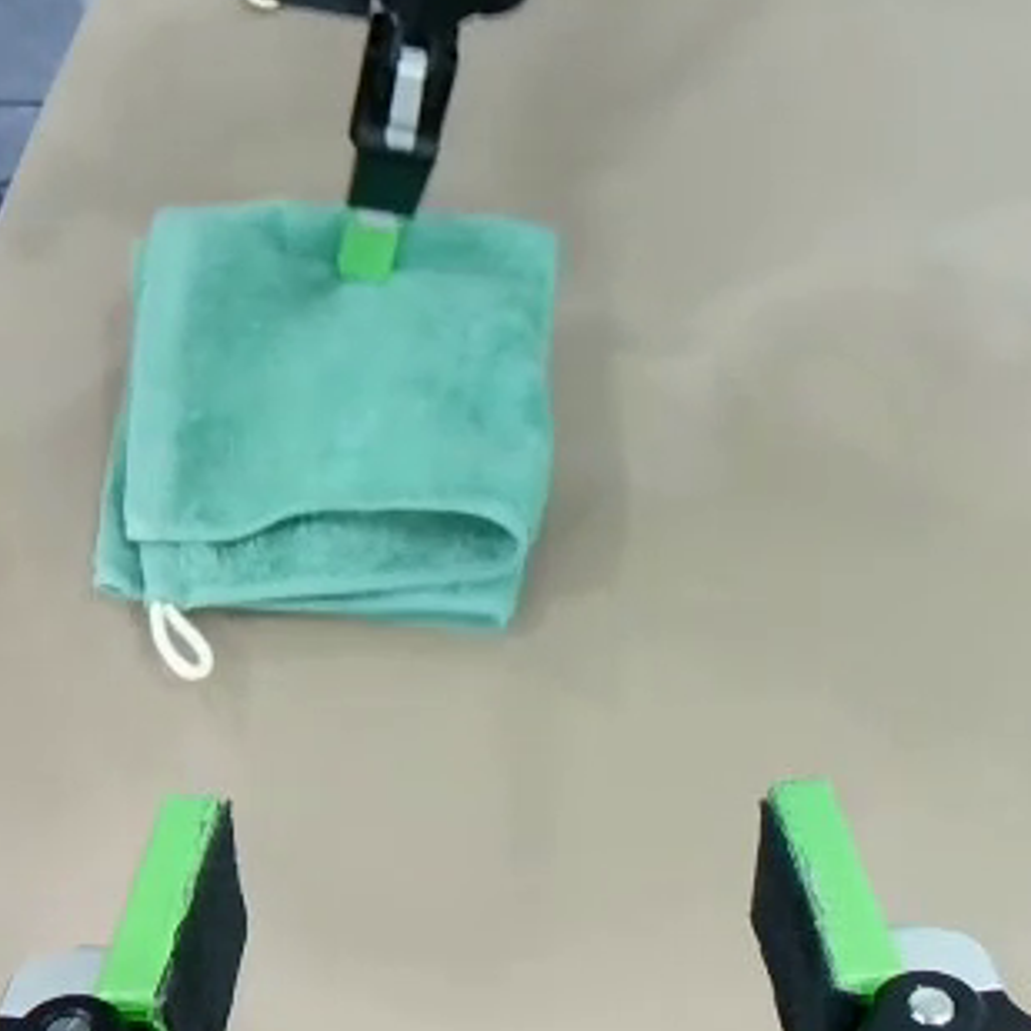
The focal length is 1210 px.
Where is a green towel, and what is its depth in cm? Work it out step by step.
Pixel: (335, 445)
Opposite edges: (127, 397), (549, 426)
Apparent size = √((549 - 127)² + (426 - 397)²) = 423 px
Actual size ≈ 17.0 cm
Depth = focal length · actual size / apparent size = 1210 · 17.0 / 423 = 48.6 cm
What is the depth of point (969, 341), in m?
0.53
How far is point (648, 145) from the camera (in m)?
0.59
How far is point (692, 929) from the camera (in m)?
0.41
